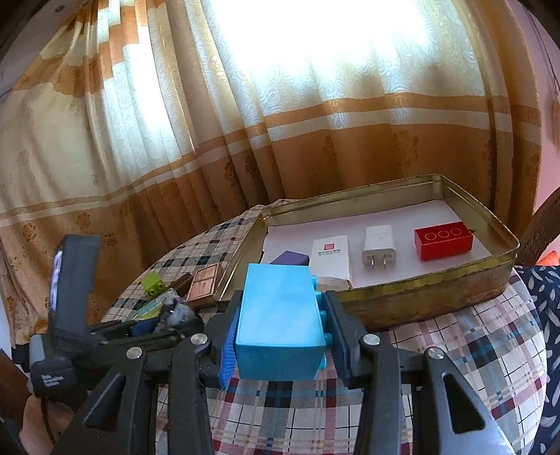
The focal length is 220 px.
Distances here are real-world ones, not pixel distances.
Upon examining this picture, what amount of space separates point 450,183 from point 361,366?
0.950ft

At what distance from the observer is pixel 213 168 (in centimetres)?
62.7

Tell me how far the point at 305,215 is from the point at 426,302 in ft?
0.755

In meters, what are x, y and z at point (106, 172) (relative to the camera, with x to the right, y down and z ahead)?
(-0.961, -0.318, 0.938)

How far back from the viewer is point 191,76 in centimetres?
51.0

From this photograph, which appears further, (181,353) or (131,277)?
(131,277)

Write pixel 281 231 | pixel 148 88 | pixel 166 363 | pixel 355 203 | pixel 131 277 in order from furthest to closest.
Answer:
pixel 131 277 → pixel 148 88 → pixel 281 231 → pixel 355 203 → pixel 166 363

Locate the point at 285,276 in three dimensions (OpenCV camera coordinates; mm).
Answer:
(3, 28, 123)

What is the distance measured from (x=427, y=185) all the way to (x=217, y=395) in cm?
36.9

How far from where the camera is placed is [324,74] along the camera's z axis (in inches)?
14.99

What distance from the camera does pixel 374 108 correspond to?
423 millimetres

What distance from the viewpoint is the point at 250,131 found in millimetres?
555

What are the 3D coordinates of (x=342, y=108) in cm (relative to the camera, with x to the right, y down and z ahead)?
(12.7, -24.5, 40.0)

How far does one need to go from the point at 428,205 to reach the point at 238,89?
0.518 metres

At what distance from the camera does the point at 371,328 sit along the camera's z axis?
16.2 centimetres

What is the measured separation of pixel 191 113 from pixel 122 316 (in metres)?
0.561

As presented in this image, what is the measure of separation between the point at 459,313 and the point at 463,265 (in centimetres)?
5.4

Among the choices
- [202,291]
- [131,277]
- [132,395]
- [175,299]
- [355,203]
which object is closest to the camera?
[132,395]

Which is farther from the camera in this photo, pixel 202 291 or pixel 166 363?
pixel 202 291

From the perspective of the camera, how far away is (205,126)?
0.578 meters

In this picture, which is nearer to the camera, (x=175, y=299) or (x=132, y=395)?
(x=132, y=395)

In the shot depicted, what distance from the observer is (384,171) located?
46.4 cm

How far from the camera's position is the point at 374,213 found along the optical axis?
318 mm
